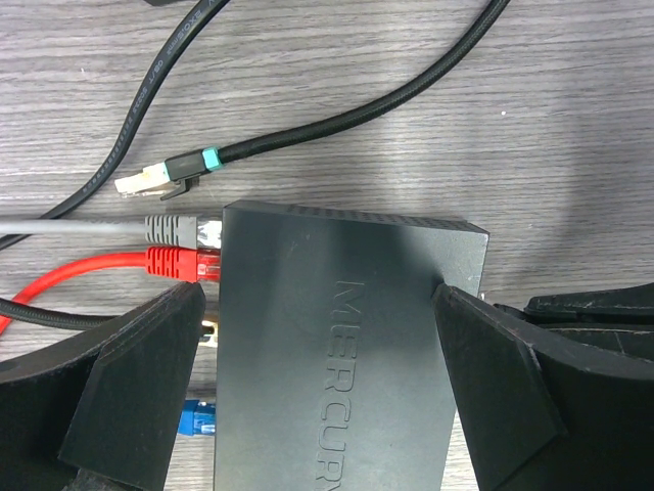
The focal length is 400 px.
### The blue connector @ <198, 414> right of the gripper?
nope

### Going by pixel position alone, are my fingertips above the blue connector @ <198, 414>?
yep

